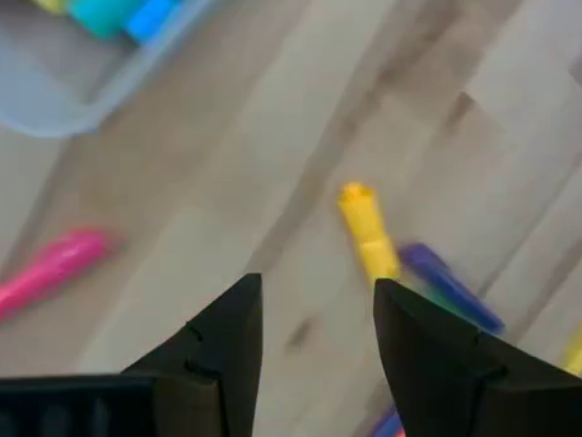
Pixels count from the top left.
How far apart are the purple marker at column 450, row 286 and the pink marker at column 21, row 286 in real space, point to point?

approx. 21.2 centimeters

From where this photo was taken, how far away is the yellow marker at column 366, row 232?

approx. 20.8 centimeters

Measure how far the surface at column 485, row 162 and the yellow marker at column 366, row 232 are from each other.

approx. 7.7 centimeters

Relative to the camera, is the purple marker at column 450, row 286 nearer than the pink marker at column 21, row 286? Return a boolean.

false

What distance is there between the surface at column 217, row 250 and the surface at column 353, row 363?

approx. 10.0 centimeters

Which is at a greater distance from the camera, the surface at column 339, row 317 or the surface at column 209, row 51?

the surface at column 339, row 317

